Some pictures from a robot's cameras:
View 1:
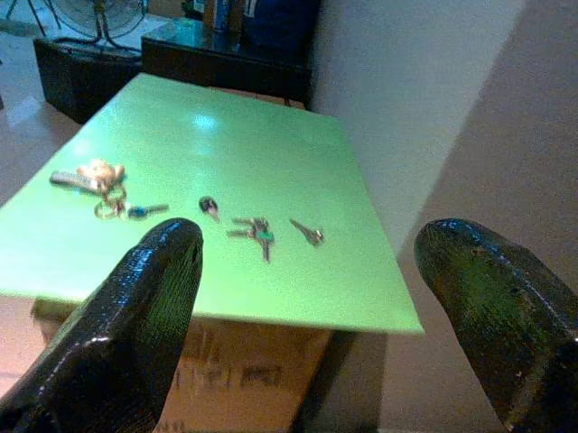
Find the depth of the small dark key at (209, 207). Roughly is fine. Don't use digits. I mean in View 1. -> Eighteen inches
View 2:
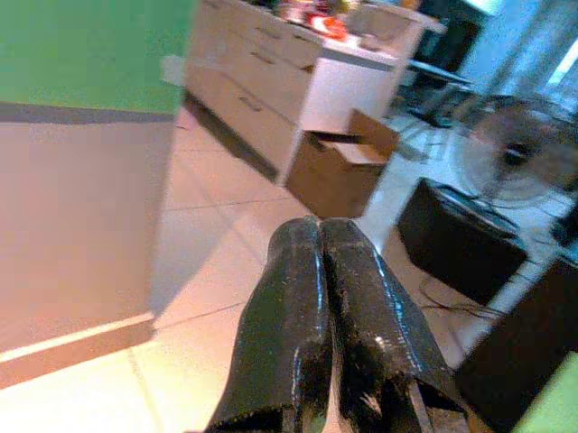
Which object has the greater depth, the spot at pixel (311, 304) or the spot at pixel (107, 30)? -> The spot at pixel (107, 30)
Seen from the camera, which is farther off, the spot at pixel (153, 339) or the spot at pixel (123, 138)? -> The spot at pixel (153, 339)
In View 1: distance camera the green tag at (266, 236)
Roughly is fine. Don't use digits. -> Eighteen inches
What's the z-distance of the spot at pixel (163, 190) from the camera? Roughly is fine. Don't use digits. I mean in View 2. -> Twenty-eight inches
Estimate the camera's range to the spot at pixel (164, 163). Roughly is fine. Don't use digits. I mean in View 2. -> Twenty-six inches
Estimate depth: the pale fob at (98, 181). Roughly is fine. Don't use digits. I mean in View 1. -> Seventeen inches
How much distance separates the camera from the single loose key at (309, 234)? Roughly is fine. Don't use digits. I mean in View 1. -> Nineteen inches
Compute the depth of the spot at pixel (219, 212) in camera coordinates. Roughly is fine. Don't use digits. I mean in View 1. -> Eighteen inches
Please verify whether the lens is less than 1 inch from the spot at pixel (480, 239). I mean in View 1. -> No
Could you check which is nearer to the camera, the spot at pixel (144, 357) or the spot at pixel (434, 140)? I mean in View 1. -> The spot at pixel (144, 357)
